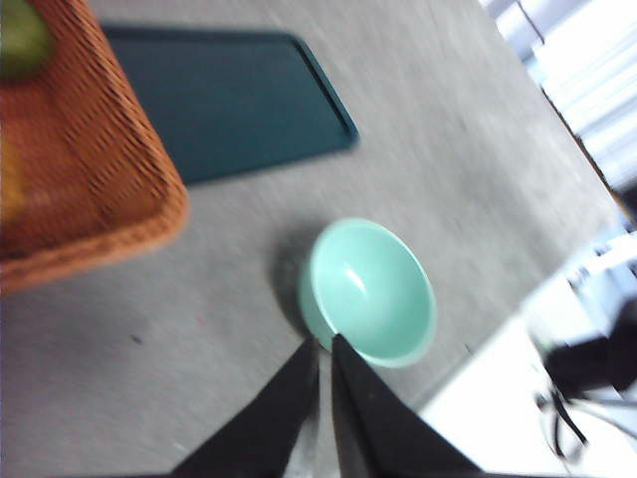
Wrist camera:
### Say whether the wicker basket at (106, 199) is less than 20 inches from the pincer tips. Reply YES or NO.
YES

### In 3D, how far are the fingertips from the green fruit at (25, 35)? A rough figure will do.
11 inches

